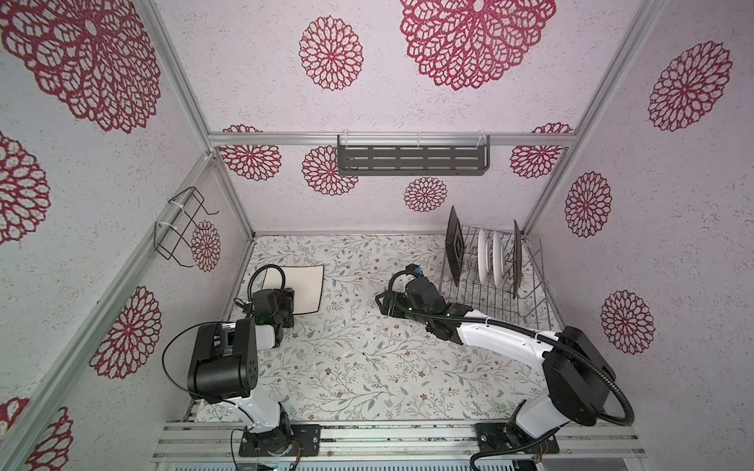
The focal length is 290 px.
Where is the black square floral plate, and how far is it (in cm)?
(454, 243), 92.9 cm
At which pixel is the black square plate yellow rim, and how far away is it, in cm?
(518, 243), 93.1 cm
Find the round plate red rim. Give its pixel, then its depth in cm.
(498, 247), 98.2 cm
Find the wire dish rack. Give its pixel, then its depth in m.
(504, 275), 1.013 m
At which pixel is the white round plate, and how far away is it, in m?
(483, 246), 0.982 m
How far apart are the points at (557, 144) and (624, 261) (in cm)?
43.3
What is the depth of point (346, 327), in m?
0.969
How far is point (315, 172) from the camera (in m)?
1.060
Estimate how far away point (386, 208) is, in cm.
119.5
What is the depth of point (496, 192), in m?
1.140
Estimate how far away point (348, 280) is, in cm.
108.6
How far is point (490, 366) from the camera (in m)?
0.887
